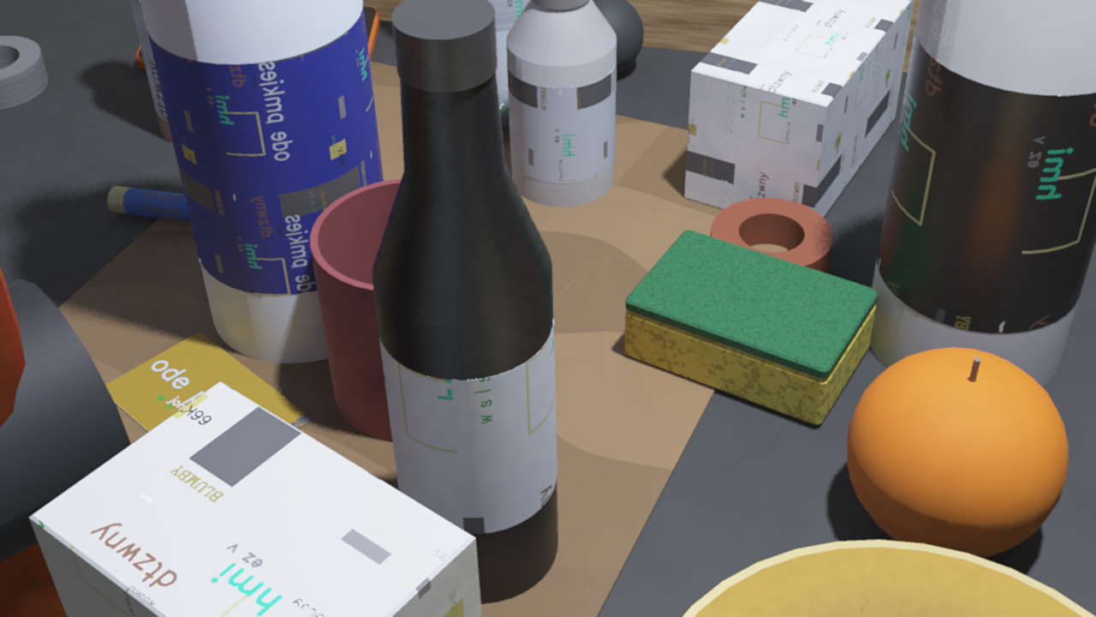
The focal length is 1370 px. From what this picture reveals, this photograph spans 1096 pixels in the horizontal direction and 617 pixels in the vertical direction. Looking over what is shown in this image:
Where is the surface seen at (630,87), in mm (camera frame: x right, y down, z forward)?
(49, -131, 817)

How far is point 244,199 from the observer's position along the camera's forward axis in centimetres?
57.2

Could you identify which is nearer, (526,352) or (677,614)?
(526,352)

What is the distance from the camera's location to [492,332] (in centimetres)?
43.8

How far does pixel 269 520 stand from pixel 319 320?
0.288 m

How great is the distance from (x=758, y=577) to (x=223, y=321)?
0.961ft

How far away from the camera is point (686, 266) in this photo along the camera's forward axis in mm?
625

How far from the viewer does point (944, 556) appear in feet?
1.509

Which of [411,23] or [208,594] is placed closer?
[208,594]

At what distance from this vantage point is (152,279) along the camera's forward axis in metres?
0.680

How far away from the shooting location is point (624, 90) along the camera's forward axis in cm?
81.4

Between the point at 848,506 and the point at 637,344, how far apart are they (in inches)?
4.75

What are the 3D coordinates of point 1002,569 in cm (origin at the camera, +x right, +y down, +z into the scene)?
(15.0, 8.6, 45.5)

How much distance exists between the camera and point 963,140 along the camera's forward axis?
53.0 centimetres

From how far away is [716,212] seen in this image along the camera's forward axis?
0.714 metres

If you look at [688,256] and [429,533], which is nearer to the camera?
[429,533]

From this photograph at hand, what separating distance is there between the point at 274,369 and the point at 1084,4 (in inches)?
14.57
